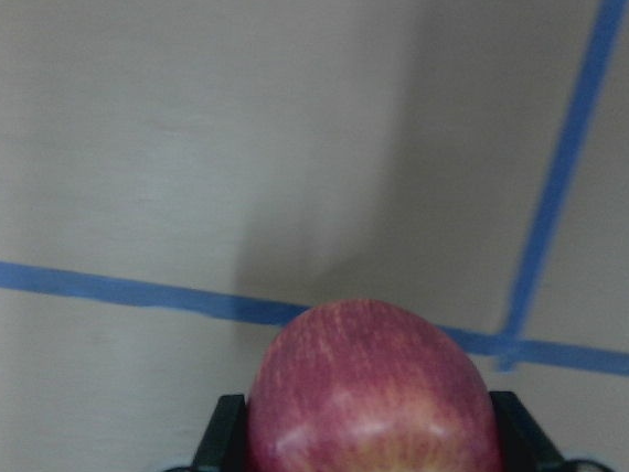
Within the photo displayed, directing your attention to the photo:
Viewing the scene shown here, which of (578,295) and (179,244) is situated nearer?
(179,244)

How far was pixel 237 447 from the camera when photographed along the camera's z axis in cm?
13.5

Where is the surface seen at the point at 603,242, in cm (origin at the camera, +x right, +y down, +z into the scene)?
(12.8, 0.3, 22.5)

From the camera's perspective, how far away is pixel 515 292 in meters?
0.224

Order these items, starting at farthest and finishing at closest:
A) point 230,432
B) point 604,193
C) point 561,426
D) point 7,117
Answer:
point 561,426 > point 604,193 > point 7,117 > point 230,432

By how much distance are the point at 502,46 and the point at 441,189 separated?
6.1cm

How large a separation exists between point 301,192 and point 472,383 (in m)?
0.101

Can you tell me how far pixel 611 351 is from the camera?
23.6 centimetres

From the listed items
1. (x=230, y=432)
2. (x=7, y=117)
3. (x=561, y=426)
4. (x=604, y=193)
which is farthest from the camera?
(x=561, y=426)

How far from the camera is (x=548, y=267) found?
0.734 feet

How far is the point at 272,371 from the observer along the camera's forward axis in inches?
5.56

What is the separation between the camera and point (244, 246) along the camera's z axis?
20.6 centimetres

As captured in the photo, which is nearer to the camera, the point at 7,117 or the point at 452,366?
the point at 452,366

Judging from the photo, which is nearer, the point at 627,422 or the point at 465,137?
the point at 465,137

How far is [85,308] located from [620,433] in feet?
0.830

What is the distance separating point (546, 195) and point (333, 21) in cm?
11.5

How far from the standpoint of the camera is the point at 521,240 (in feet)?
0.720

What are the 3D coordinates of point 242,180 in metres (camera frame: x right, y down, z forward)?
(-0.028, -0.022, 0.201)

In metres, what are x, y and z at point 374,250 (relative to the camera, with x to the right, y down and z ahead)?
(0.025, 0.006, 0.213)

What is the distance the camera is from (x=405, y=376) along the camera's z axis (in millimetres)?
128

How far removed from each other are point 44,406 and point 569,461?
19.3cm

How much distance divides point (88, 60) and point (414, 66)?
122 mm

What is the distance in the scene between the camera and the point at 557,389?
0.777 ft
